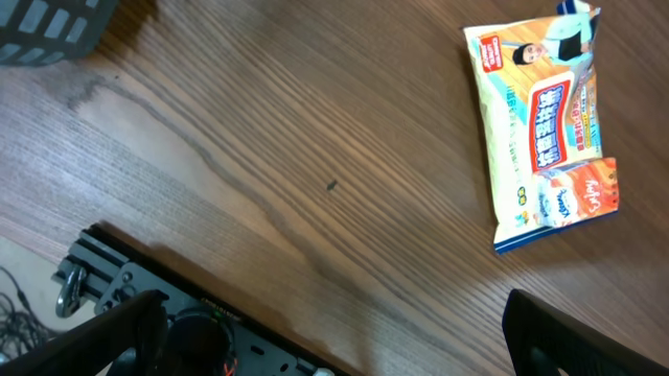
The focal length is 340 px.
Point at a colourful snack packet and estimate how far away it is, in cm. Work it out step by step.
Pixel: (577, 187)
Opposite edges: (538, 200), (616, 186)
Size in pixels = sqrt((616 - 538)**2 + (200 - 186)**2) = 79 px
Real size ~ 7.4 cm
Distance from the camera = focal length * real size / size in pixels = 340 * 7.4 / 79 = 31.8 cm
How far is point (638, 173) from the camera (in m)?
0.372
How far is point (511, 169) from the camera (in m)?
0.323
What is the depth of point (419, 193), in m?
0.354
